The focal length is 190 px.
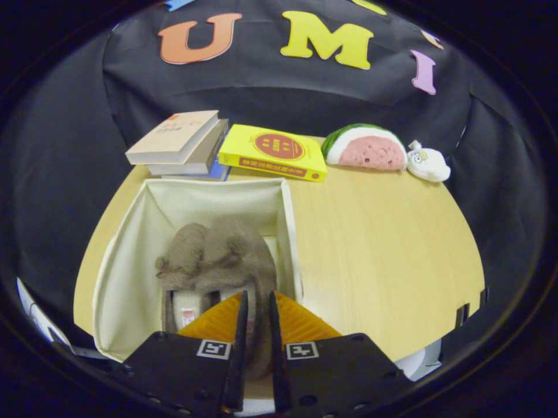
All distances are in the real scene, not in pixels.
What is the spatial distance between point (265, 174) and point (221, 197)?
27.2 cm

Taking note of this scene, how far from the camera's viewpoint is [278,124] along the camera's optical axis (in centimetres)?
70.3

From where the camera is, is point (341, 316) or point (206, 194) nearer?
point (206, 194)

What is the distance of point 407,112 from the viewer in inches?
24.22

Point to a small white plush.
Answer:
(429, 164)

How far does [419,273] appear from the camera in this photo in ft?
0.99

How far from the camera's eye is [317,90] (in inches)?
22.82

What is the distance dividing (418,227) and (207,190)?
0.51 metres

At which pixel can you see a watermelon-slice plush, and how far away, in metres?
[365, 148], 0.468 metres

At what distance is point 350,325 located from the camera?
0.744ft

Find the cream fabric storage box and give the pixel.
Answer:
[135, 272]

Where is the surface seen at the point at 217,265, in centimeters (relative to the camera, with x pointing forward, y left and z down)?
(19.9, 7.0, 7.4)

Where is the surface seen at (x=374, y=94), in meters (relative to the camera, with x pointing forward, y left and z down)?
(0.567, -0.418, -0.562)

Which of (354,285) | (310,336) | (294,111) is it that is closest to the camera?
(310,336)

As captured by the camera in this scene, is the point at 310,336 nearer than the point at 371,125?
Yes

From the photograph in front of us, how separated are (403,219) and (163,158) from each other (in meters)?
0.61

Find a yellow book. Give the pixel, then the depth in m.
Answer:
(272, 152), 0.441 m

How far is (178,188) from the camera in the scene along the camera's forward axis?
199 mm

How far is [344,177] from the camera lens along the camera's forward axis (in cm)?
50.9

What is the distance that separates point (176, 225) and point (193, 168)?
0.586 ft

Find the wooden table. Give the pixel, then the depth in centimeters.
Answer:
[385,244], 35.5 centimeters

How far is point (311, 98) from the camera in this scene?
2.009 feet
